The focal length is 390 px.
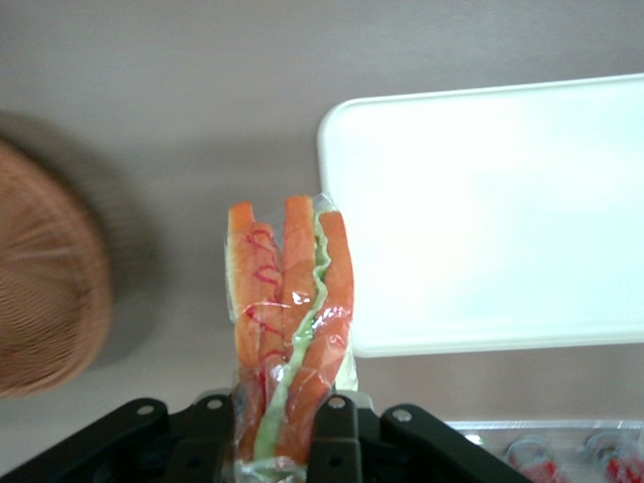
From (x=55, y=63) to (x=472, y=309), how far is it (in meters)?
0.459

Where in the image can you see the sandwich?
[287, 332]

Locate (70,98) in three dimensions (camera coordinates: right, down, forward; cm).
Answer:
(-22.9, -13.4, 34.9)

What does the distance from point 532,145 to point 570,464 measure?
403 mm

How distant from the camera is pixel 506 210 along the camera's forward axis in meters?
0.373

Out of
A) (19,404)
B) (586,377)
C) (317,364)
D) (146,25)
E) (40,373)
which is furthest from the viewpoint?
(19,404)

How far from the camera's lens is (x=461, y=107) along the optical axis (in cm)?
34.0

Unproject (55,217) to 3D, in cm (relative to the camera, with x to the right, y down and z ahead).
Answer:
(-23.3, -2.5, 33.6)

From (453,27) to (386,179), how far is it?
0.135 m

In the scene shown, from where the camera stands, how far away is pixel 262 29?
0.324 metres

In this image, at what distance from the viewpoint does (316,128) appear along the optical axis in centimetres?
35.3

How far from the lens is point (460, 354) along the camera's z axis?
1.441ft

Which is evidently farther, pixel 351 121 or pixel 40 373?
pixel 40 373

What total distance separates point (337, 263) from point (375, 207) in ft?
0.756

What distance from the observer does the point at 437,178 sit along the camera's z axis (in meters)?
0.364

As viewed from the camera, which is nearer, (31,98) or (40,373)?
(31,98)

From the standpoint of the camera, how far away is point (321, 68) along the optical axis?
0.334 m

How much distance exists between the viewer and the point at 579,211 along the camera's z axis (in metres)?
0.371
